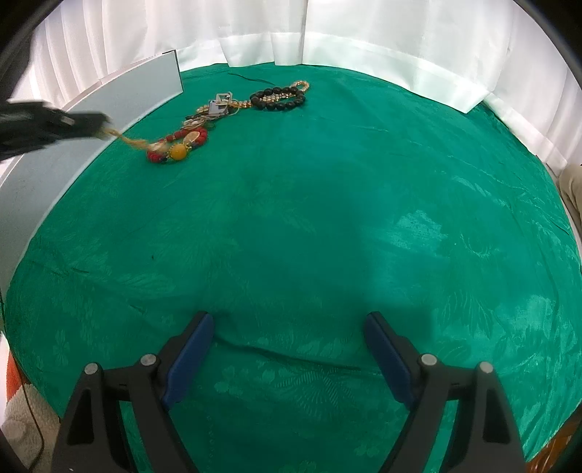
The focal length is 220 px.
How distant is point 333,289 from point 176,262, in centimeters? Just the number.
10.0
Give me the direct distance from point 369,256 to point 115,166. Use centimeters. Just the number.
29.3
Could you tell me how far apart point 234,377 and point 132,369 really are, in centimeters? Just the number.
5.5
Given 33 centimetres, is point 115,166 nearer the camera than that?
yes
the depth at point 333,289, in centimeters? Just the number.
12.3
Tell me if point 176,262 is nearer to the camera than 19 centimetres.
yes
